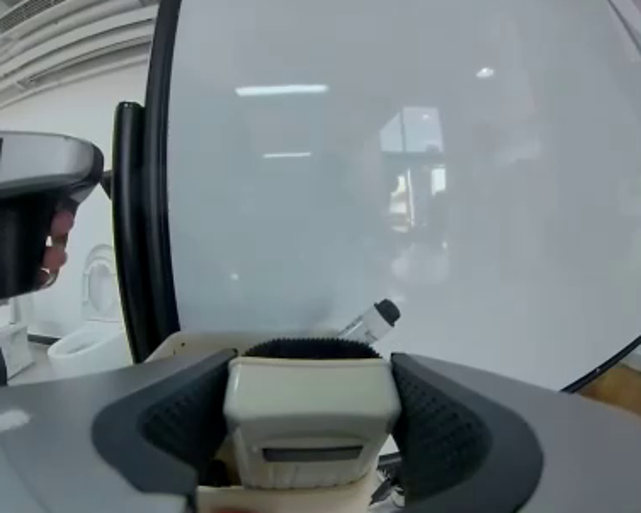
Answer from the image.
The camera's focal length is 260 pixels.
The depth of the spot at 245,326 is 180 millimetres.
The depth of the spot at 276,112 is 161 millimetres.
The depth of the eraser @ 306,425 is 71 millimetres.
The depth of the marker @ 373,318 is 130 millimetres.
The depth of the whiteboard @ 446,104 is 176 millimetres.
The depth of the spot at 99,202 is 1567 millimetres.
